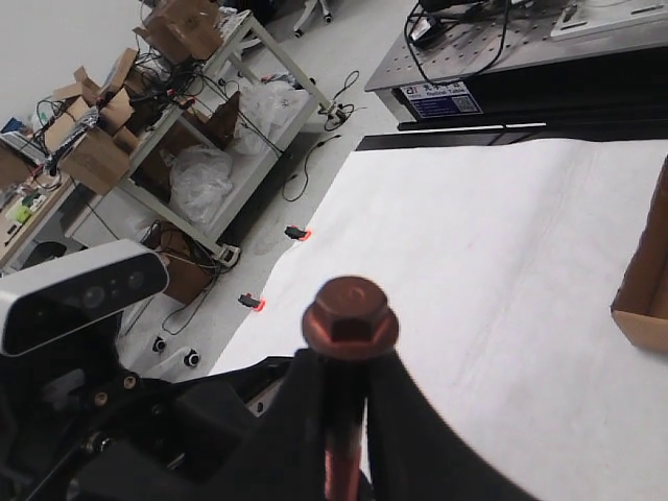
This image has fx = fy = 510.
Operator: which one closer to camera, pixel column 266, row 254 or pixel column 490, row 86? Use a full sentence.
Robot: In this photo, of pixel column 266, row 254 and pixel column 490, row 86, the one closer to the camera is pixel column 490, row 86.
Operator: nearer the camera? pixel column 9, row 230 or pixel column 435, row 23
Use a full sentence.
Robot: Depth-wise, of pixel column 9, row 230 and pixel column 435, row 23, the nearer is pixel column 435, row 23.
Operator: Is distance camera to pixel column 276, row 120 smaller than 3000 mm?
Robot: yes
Operator: Estimate the distance from the camera to pixel column 609, row 276. Use a full sentence.
Robot: Pixel column 609, row 276 is at a depth of 423 mm.
Operator: Checking: how far is pixel column 485, row 135 from my camera right now? Use a full sentence.
Robot: From the viewpoint of this photo, pixel column 485, row 135 is 642 mm away.
Operator: Estimate the distance that separates pixel column 276, row 120 and pixel column 490, row 86. Reply in plain English.
Robot: Straight-line distance, pixel column 276, row 120 to pixel column 490, row 86: 1988 mm.
